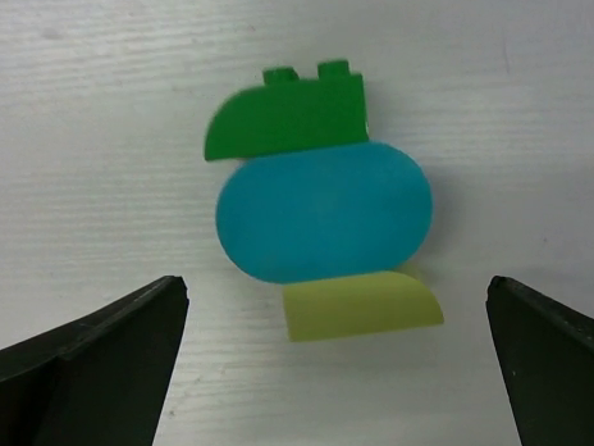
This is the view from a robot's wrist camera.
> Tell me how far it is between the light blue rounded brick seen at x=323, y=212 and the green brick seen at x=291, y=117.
About 0.028 metres
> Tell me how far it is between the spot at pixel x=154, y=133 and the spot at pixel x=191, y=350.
About 0.079 metres
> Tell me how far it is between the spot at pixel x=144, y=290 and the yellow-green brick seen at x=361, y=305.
About 0.061 metres
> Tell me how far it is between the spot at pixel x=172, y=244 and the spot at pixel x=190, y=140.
About 0.037 metres
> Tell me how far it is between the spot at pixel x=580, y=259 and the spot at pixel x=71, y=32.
About 0.192 metres
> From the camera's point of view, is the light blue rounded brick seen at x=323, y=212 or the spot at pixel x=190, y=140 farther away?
The spot at pixel x=190, y=140
